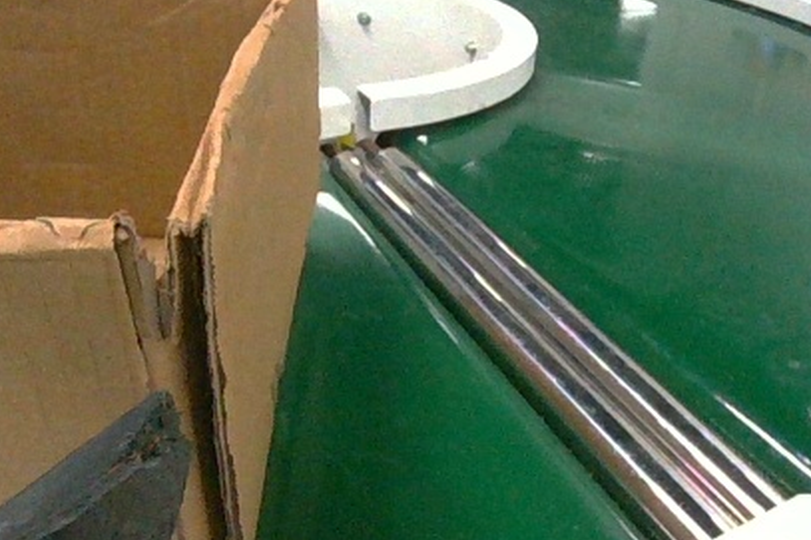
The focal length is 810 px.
Question: Could you estimate how far the box seen at (12, 347) is from the fingertips of the gripper? A rough figure will do. Use a full sentence.
Answer: Measured from the fingertips, the box seen at (12, 347) is 139 mm away.

